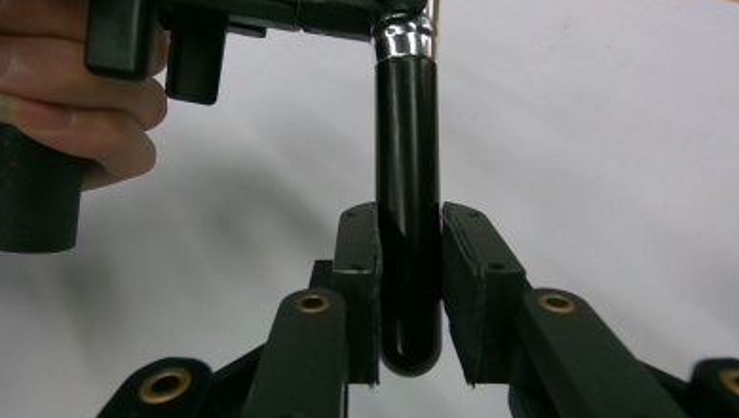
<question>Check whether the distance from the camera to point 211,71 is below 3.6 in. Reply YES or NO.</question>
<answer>NO</answer>
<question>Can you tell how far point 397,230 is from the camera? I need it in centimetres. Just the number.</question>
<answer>9.0</answer>
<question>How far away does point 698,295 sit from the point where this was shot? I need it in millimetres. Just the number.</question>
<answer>167</answer>
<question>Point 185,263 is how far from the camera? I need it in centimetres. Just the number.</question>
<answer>20.4</answer>
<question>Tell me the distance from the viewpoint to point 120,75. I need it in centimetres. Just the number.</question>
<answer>10.4</answer>
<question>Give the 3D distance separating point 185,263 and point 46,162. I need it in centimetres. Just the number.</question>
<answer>9.1</answer>
